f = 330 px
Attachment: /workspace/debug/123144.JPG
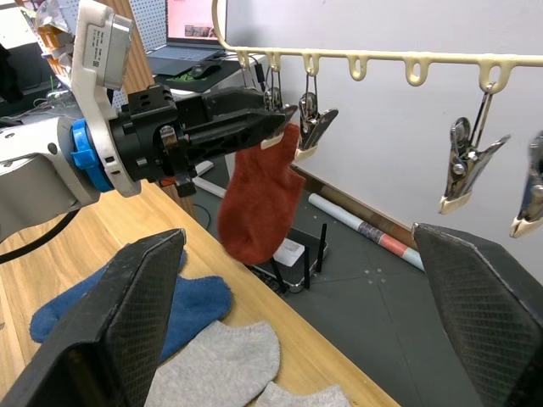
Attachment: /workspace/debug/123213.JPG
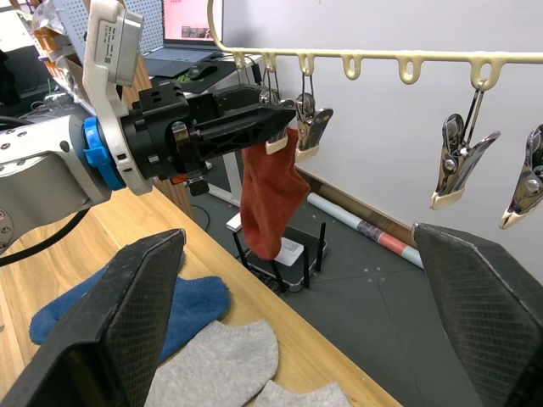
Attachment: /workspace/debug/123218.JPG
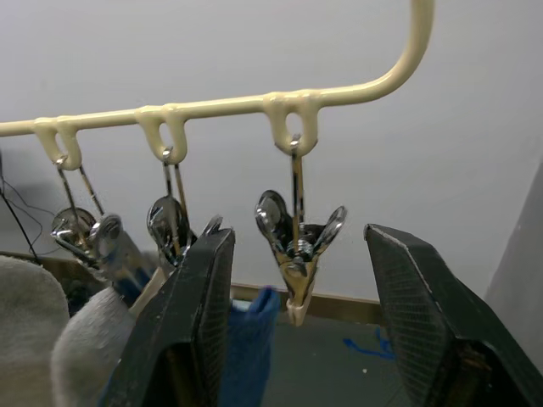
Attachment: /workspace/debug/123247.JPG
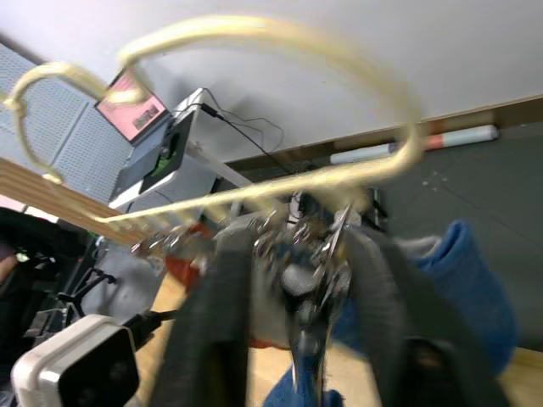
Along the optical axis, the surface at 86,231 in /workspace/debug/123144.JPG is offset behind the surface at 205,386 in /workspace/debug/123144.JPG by 0.19 m.
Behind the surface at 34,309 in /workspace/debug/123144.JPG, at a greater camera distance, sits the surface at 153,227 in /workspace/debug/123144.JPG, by 0.09 m.
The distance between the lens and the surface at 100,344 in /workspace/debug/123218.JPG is 0.12 m.
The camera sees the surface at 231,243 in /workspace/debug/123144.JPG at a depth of 0.38 m.
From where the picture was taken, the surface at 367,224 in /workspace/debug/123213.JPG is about 1.22 m away.
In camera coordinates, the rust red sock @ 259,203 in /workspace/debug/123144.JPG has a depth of 0.34 m.
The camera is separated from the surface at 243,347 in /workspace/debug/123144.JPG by 0.32 m.
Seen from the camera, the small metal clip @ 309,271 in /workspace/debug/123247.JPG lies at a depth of 0.10 m.
